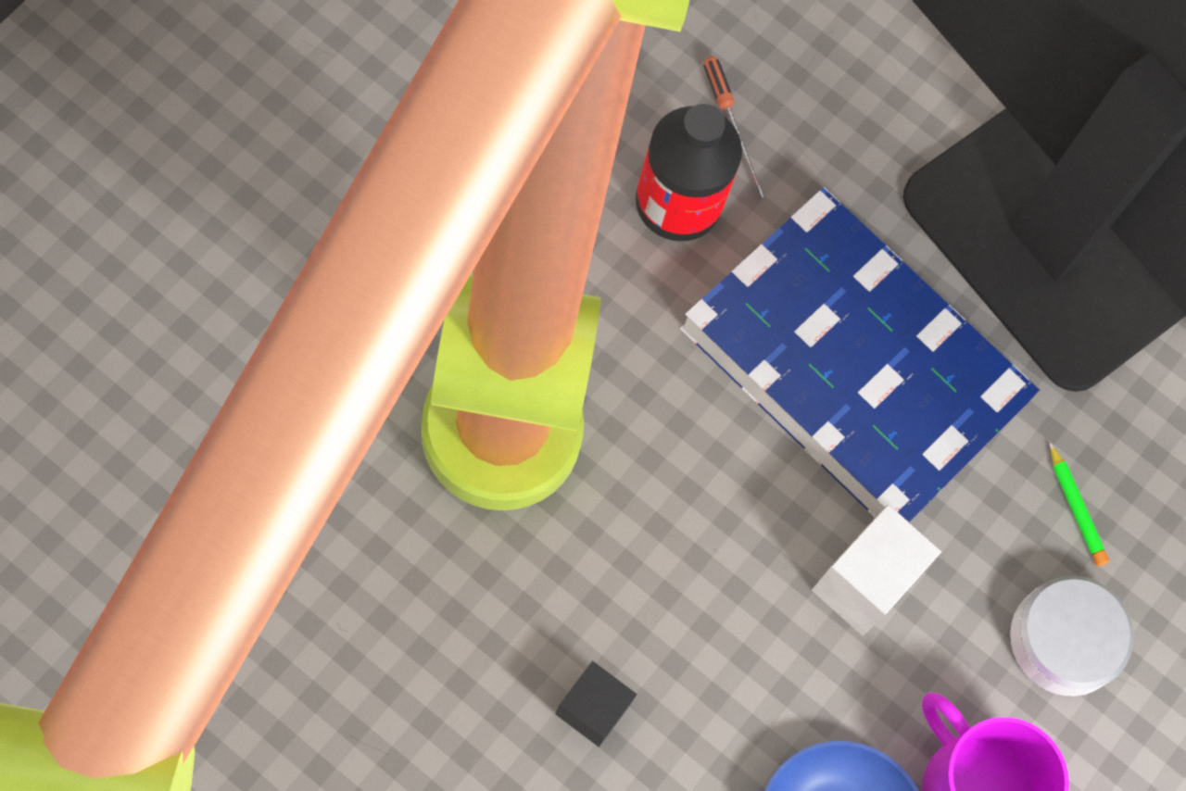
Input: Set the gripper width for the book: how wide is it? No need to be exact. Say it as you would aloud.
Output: sixteen centimetres
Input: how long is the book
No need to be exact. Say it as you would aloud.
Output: twenty-three centimetres
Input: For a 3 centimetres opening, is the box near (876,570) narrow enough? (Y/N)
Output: N
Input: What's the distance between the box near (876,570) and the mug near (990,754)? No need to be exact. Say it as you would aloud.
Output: seventeen centimetres
